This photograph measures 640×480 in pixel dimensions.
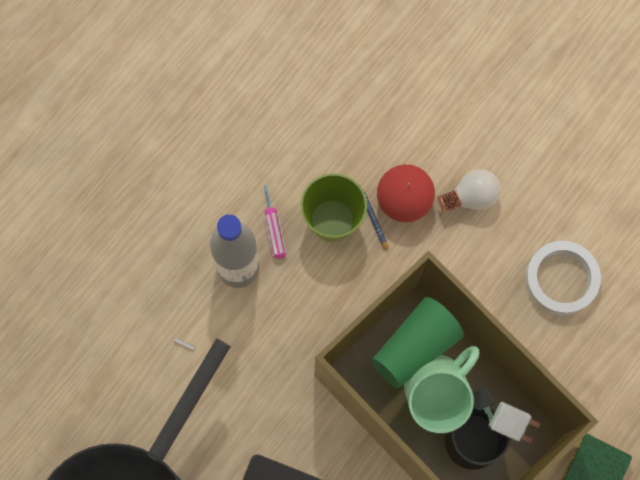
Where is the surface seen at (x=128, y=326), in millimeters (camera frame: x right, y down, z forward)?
(-266, 120, 1808)

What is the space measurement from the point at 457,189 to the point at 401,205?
91mm

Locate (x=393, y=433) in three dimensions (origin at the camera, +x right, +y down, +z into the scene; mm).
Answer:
(91, 239, 1608)

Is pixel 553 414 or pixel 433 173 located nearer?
pixel 553 414

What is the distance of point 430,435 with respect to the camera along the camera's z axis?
69.83 inches

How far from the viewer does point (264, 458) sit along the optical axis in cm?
175.8

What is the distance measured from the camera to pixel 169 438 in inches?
65.11

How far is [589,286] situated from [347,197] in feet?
1.18

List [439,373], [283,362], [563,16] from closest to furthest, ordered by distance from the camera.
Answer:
[439,373], [283,362], [563,16]

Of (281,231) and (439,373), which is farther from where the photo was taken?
(281,231)

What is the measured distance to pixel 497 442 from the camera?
1.77 meters

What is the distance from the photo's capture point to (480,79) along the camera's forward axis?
1.90 metres

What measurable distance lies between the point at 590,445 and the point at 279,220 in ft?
1.73

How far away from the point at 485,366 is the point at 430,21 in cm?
51.7

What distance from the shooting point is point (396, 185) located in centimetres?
178.5

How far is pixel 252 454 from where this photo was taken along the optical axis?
1768 millimetres

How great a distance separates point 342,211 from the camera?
1847 mm

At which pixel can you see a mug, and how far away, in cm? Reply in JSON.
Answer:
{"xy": [442, 392], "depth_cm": 169.5}
